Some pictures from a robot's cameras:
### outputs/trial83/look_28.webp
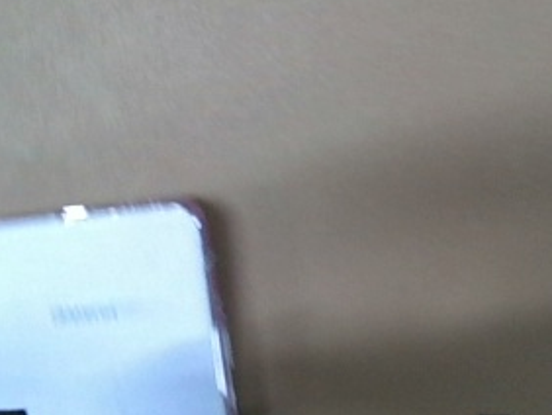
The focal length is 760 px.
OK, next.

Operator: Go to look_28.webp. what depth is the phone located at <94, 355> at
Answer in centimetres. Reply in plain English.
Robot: The phone located at <94, 355> sits 22.9 cm from the camera.
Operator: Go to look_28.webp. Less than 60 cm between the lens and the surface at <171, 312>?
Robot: yep
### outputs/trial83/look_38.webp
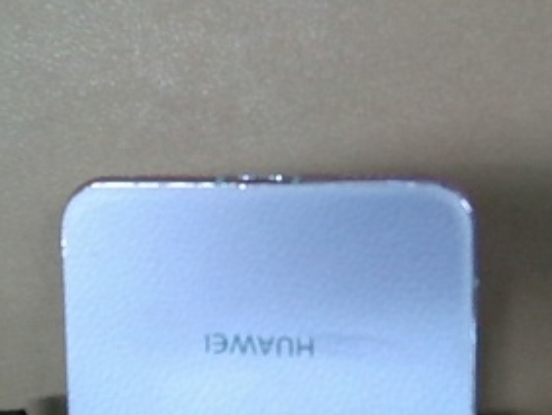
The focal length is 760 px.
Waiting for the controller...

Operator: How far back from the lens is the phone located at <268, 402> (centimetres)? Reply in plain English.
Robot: From where the picture was taken, the phone located at <268, 402> is about 13.6 cm away.
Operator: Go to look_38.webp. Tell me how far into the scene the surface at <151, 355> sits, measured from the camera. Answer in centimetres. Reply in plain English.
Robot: The depth of the surface at <151, 355> is 13.8 cm.
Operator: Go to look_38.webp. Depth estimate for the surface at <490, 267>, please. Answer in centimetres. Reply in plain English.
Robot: Measured from the camera, the surface at <490, 267> is 14.6 cm away.
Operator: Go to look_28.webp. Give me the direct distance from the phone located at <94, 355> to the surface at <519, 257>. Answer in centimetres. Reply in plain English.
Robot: The vector from the phone located at <94, 355> to the surface at <519, 257> has a length of 12.9 cm.
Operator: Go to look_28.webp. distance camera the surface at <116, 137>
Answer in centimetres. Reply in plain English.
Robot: From the lens, the surface at <116, 137> is about 23.6 cm away.
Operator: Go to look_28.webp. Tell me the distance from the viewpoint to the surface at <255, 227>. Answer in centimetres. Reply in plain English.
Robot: In camera coordinates, the surface at <255, 227> has a depth of 23.4 cm.
